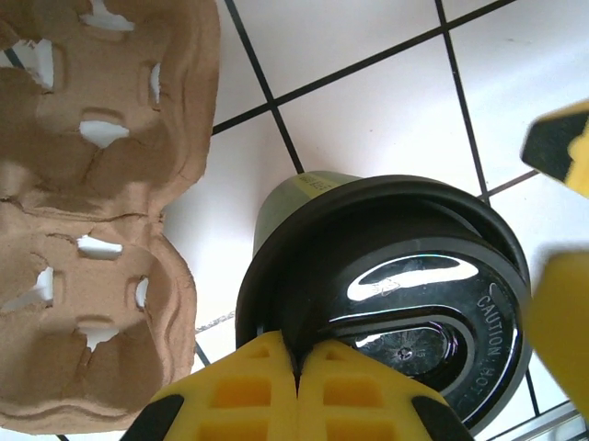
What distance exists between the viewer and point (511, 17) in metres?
0.194

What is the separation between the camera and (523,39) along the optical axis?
19.8 cm

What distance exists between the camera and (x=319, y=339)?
0.085 meters

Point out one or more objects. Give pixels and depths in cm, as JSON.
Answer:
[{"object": "black lid", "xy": [405, 304], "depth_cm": 9.0}]

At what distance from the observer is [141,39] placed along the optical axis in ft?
0.538

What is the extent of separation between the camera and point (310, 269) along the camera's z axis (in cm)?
8.7

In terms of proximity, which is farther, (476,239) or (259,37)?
(259,37)

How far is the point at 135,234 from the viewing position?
160 mm

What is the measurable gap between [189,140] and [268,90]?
61 millimetres

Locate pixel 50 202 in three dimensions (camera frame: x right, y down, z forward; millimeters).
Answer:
(-94, -8, 140)

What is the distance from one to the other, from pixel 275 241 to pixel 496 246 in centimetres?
6.3

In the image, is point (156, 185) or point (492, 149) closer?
point (156, 185)

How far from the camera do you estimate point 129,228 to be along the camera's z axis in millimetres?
157

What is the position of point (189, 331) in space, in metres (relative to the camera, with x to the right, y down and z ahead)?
(-0.048, 0.050, 0.167)

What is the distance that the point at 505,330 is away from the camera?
97 mm

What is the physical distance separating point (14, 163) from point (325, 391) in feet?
0.500

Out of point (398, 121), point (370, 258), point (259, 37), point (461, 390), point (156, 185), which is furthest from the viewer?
point (398, 121)

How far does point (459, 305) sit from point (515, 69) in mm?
175
